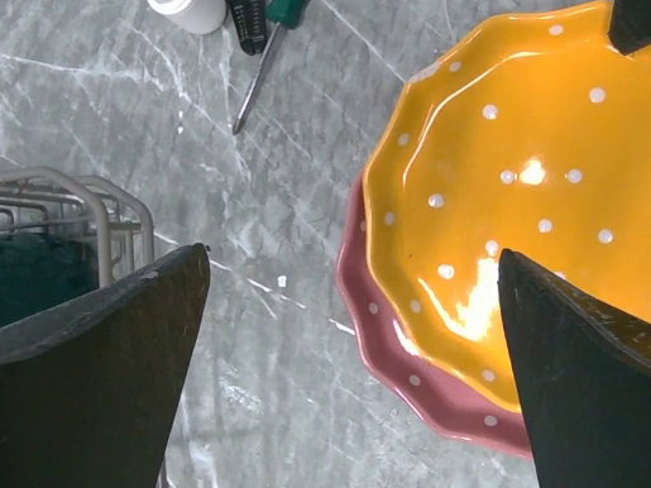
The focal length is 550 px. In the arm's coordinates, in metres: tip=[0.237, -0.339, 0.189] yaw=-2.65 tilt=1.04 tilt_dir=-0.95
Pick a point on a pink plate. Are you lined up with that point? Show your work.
Pink plate: pixel (397, 384)
Going straight down, the gripper lands at: (423, 267)
Gap right in the picture ≈ -0.015 m
Gap up in the picture ≈ -0.061 m
Picture right, in the arm's axes = (cos(yaw), sin(yaw)) = (cos(-2.65), sin(-2.65)) = (-0.882, -0.472)
Picture up, in the arm's axes = (-sin(yaw), cos(yaw)) = (0.472, -0.882)
Move = gap right · picture right + gap up · picture up = -0.015 · (-0.882, -0.472) + (-0.061) · (0.472, -0.882) = (-0.016, 0.061) m
Target = tip + move = (0.237, -0.339) + (-0.016, 0.061) = (0.221, -0.278) m
Distance to move = √((-0.016)² + 0.061²) = 0.063 m
Lined up (within 0.02 m)? 0.063 ≥ 0.02, so no
